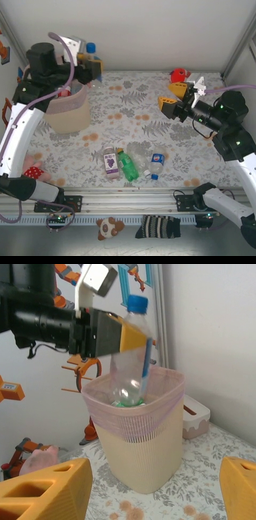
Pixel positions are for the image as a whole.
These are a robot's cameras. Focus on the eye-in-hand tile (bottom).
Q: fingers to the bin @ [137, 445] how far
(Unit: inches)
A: Roughly 16.7 in.
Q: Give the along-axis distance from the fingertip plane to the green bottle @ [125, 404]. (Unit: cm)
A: Estimated 32.3 cm.
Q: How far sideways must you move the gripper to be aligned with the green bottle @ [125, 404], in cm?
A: I'd say 6.3 cm to the left.
